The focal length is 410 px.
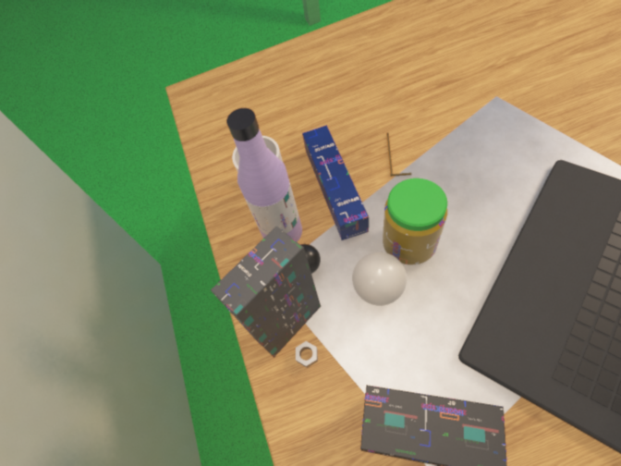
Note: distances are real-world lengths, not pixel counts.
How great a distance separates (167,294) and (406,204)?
98.2cm

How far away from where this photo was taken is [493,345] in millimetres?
483

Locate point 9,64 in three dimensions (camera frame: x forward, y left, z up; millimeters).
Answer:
(1986, 1518, 850)

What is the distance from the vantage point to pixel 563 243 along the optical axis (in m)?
0.533

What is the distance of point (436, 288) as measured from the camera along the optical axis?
536 millimetres

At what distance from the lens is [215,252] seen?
60.1cm

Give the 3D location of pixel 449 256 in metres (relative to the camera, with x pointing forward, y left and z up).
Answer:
(0.555, -0.184, -0.032)

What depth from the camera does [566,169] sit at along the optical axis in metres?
0.585

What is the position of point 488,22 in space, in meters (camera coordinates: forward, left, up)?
(0.770, -0.325, 0.386)

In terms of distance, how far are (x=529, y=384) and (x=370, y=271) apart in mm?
209

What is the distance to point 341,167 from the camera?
0.595 metres

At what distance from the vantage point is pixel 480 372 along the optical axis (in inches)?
18.72

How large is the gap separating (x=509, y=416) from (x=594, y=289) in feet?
0.599

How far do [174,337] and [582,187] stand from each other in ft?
3.425

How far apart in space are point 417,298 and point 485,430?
0.177 metres

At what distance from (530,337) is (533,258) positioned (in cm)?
10.3

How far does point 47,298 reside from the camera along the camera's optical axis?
65.2 centimetres

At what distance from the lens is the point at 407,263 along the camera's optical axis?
0.549 meters
